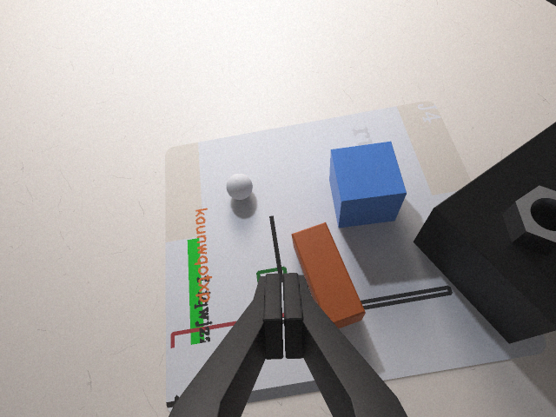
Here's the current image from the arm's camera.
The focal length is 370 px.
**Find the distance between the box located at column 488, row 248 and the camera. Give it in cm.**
25.8

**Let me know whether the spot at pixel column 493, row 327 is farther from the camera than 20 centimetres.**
yes

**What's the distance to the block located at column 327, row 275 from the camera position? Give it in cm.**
29.7

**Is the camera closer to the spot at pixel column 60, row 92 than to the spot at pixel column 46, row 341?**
no

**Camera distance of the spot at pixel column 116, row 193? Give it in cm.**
39.6

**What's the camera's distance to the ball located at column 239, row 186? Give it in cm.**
35.5

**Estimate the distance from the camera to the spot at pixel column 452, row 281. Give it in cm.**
31.4

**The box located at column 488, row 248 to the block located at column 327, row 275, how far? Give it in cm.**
11.7

